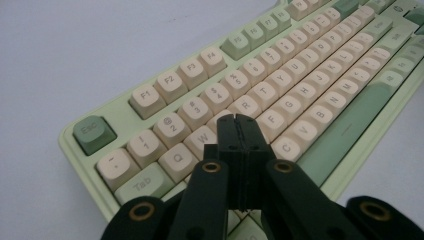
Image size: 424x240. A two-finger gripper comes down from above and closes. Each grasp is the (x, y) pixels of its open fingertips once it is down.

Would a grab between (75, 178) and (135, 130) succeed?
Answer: No

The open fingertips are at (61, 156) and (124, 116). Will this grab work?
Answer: Yes

